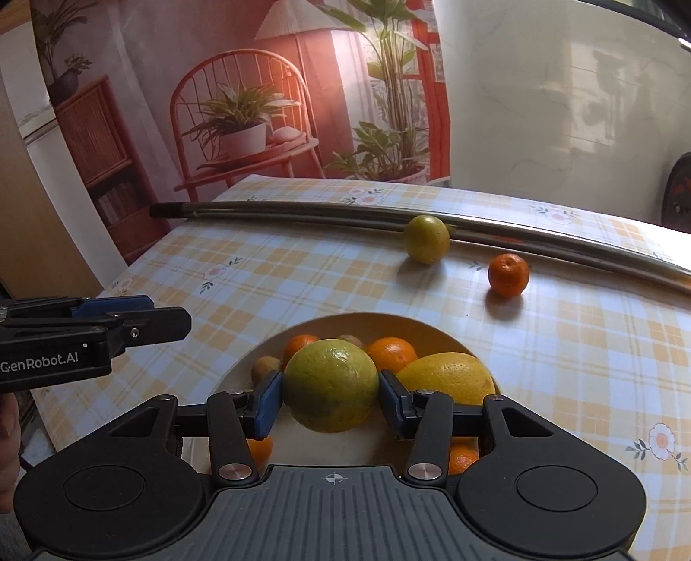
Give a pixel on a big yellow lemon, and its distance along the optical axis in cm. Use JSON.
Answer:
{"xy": [448, 375], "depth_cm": 15.9}

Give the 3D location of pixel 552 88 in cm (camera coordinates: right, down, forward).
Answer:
(84.9, -82.8, 81.9)

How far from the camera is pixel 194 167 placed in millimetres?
854

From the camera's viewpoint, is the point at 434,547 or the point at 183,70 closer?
the point at 434,547

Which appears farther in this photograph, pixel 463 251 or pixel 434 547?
pixel 463 251

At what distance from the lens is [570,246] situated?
0.26 metres

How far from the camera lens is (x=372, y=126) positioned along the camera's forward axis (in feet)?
3.08

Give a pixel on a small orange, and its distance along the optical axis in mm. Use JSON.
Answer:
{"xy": [508, 275], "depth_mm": 245}

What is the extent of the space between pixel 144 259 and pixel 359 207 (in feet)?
1.16

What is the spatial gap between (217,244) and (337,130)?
692 mm

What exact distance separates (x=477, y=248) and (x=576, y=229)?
154mm

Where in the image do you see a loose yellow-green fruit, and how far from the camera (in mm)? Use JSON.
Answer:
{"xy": [427, 239], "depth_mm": 294}

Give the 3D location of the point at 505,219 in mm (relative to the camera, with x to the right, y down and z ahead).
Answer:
(216, -103, 353)

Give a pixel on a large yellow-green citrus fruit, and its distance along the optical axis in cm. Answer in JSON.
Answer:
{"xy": [330, 383], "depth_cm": 12.9}

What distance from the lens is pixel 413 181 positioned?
1.08m

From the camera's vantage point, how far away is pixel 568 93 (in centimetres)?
79.1

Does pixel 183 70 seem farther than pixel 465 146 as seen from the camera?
No

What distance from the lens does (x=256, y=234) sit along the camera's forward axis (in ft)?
1.41

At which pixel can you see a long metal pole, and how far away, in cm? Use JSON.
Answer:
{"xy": [346, 212], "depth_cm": 37.9}

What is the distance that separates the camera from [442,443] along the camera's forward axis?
0.07 metres

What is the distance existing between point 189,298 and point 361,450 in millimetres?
265

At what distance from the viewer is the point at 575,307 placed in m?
0.23

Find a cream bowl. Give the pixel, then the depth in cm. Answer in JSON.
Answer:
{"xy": [372, 321], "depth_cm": 24.0}
